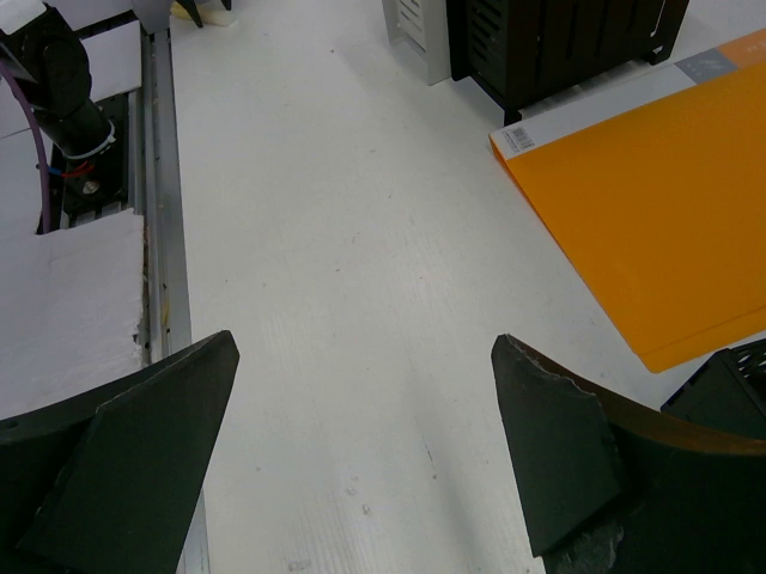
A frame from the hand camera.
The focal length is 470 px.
Input: For alignment with the barcode label, is a left correction of the hand required? Reply YES or NO.
Output: NO
Input: Tell me how much farther the gripper must advance to line up with the barcode label. (Unit: millimeters)
Output: 300 millimetres
